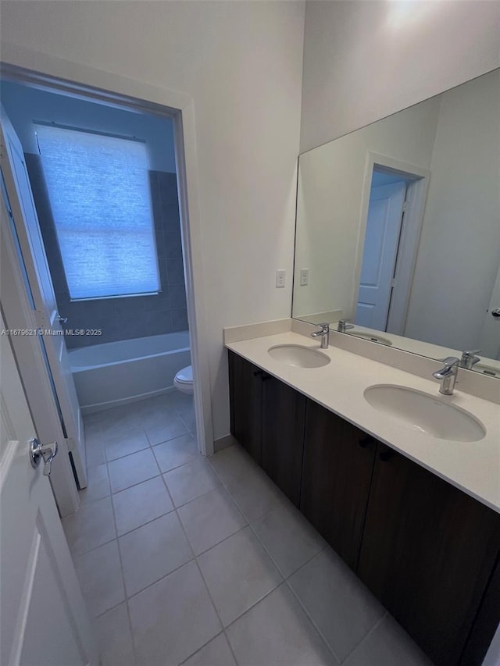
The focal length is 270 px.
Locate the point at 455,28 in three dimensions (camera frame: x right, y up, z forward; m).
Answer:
(0.76, 1.13, 1.00)

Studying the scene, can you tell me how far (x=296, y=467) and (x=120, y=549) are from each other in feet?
3.08

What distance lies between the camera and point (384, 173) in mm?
1377

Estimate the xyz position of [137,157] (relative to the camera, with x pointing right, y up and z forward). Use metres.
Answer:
(-1.16, 1.82, 2.79)

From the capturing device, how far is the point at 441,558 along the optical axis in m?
0.80

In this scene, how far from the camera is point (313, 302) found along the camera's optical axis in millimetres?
1870

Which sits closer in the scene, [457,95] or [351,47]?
[457,95]

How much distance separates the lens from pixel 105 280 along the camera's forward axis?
2.92 meters

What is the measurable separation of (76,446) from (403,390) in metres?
1.78

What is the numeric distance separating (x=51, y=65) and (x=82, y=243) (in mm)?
1936

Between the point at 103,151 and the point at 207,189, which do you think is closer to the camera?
the point at 207,189

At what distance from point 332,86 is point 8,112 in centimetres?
251

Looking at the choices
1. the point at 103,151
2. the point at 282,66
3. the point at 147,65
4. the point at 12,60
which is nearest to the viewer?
the point at 12,60

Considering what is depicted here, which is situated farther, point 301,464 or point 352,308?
point 352,308

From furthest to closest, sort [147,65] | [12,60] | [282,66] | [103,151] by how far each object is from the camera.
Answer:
[103,151] → [282,66] → [147,65] → [12,60]

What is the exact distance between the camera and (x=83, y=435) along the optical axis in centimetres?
208

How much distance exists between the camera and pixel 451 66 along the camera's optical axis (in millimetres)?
1040

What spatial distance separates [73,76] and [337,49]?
1281mm

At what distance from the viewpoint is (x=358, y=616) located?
1061mm

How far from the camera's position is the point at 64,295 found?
276 cm

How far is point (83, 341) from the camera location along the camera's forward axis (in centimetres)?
299

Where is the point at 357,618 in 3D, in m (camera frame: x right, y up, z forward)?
(0.42, -1.12, 1.05)

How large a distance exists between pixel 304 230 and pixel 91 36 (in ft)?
4.41
